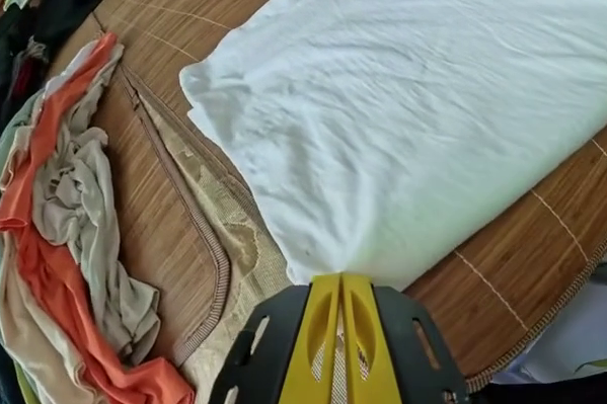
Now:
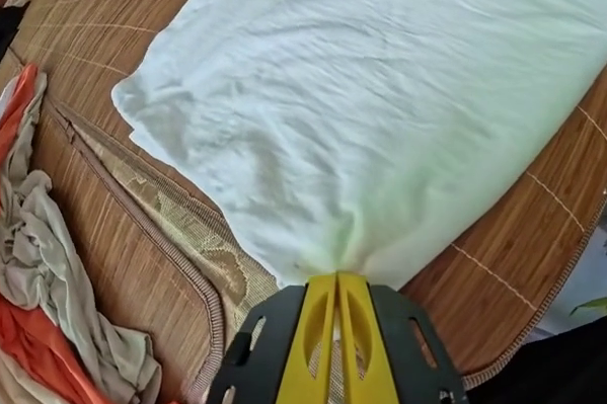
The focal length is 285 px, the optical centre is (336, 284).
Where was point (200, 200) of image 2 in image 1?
[236, 179]
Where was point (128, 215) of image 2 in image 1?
[169, 180]
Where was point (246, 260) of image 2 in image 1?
[263, 237]
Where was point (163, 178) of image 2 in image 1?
[209, 155]
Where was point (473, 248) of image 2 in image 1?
[471, 255]
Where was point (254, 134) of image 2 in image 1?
[294, 129]
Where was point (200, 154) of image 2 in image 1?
[244, 139]
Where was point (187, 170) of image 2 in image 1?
[230, 151]
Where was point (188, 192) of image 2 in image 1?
[227, 170]
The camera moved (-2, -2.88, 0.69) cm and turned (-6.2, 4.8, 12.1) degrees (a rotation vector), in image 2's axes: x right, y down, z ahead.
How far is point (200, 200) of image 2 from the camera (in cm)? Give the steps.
In image 1: (236, 179)
Lens distortion: too large to triangulate
Estimated depth ≈ 21.8 cm
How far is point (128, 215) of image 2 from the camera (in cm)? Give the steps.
In image 1: (169, 180)
Lens distortion: too large to triangulate
Estimated depth ≈ 23.6 cm
